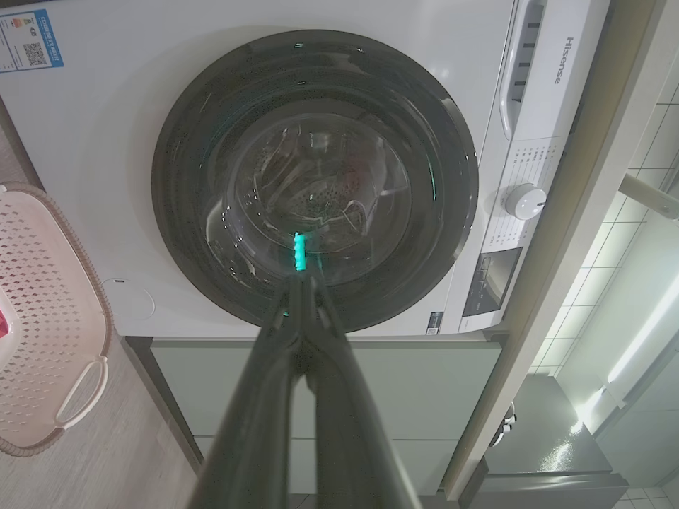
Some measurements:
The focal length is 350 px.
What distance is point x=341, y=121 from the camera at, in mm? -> Roughly 486 millimetres.
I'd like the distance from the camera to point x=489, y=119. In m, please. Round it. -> Roughly 0.47 metres.
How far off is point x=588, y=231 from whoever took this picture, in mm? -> Roughly 579 millimetres.
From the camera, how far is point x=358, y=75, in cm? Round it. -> Roughly 42 centimetres.
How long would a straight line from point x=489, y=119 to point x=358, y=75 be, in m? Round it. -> Roughly 0.19 metres.
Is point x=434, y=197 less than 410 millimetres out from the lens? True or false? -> False.
